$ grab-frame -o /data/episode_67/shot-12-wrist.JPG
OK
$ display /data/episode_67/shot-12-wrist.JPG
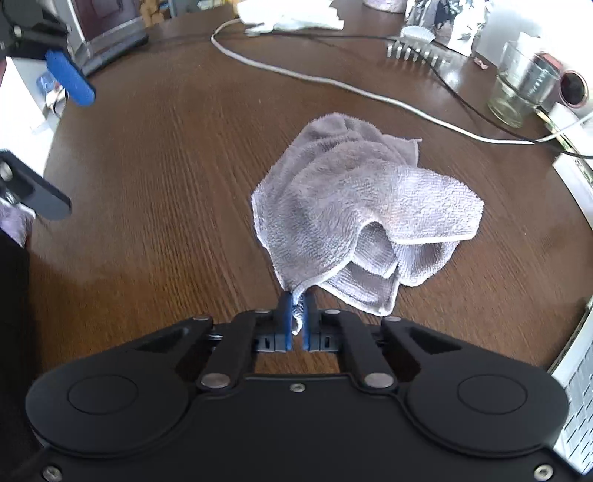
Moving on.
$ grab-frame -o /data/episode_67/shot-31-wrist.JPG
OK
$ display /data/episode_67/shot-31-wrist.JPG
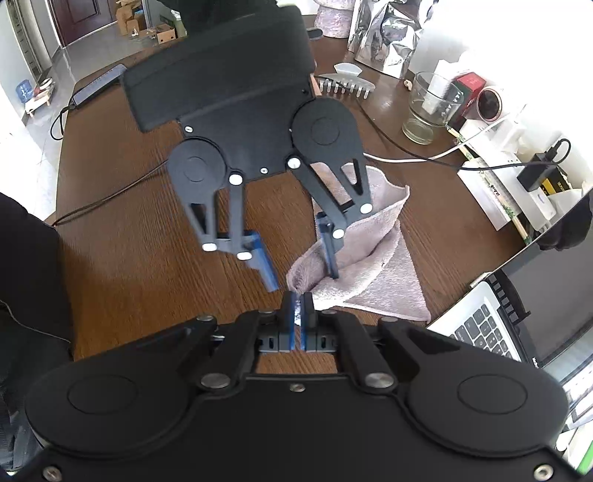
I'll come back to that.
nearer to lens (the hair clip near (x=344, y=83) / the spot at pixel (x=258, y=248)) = the spot at pixel (x=258, y=248)
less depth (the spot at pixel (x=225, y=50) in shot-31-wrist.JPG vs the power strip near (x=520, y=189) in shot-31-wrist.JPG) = the spot at pixel (x=225, y=50) in shot-31-wrist.JPG
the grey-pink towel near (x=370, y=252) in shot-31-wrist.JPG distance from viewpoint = 11.8 inches
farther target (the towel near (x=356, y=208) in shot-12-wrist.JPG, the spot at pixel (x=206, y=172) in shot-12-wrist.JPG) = the spot at pixel (x=206, y=172) in shot-12-wrist.JPG
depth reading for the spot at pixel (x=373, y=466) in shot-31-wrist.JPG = 1.3 inches
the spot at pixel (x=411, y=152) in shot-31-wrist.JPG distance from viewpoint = 16.2 inches
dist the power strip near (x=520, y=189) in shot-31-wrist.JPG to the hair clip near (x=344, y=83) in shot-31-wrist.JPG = 13.9 inches
